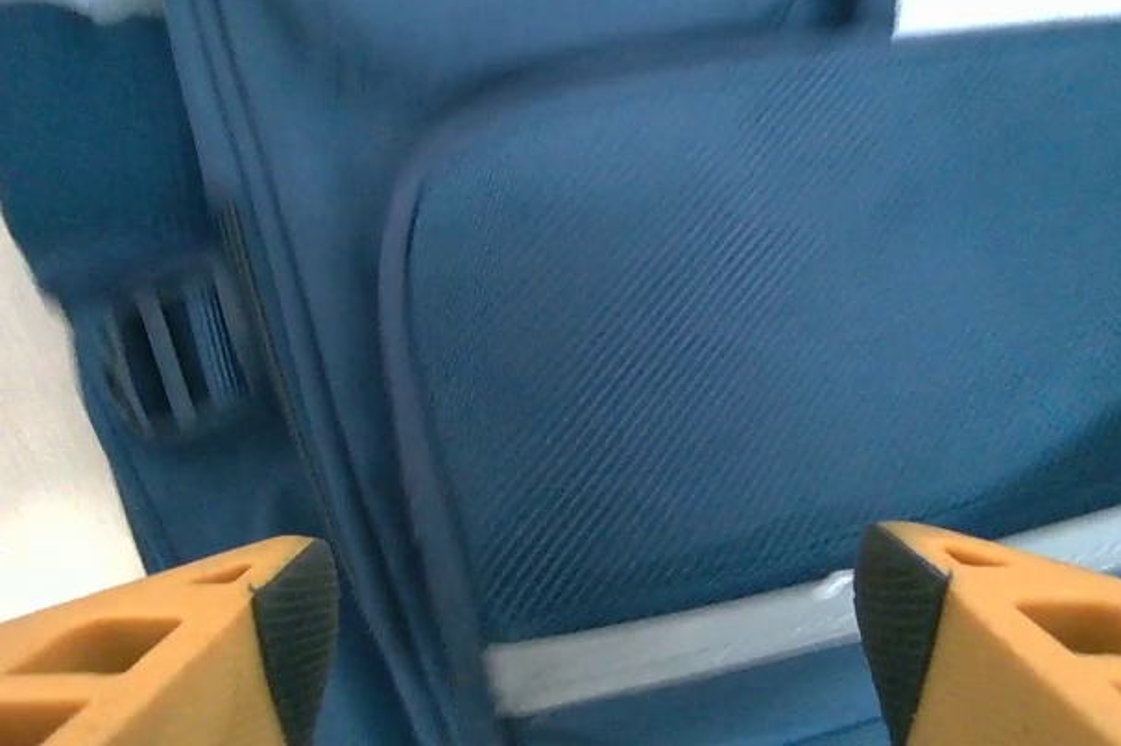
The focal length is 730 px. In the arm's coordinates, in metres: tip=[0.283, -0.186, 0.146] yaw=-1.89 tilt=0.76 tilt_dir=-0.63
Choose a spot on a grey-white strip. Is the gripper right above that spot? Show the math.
Grey-white strip: pixel (543, 673)
Spot straight below the gripper: (546, 552)
Error right in the image: about 0.001 m
Error up in the image: about -0.019 m
Image right, in the arm's axes = (cos(yaw), sin(yaw)) = (cos(-1.89), sin(-1.89)) = (-0.314, -0.949)
Image up, in the arm's axes = (-sin(yaw), cos(yaw)) = (0.949, -0.314)
Move = error right * image right + error up * image up = 0.001 * (-0.314, -0.949) + (-0.019) * (0.949, -0.314) = (-0.018, 0.005) m
New position = tip + move = (0.283, -0.186) + (-0.018, 0.005) = (0.265, -0.181) m
Distance to move = sqrt((-0.018)^2 + 0.005^2) = 0.019 m
Lined up (within 0.02 m)? 0.019 < 0.02, so yes
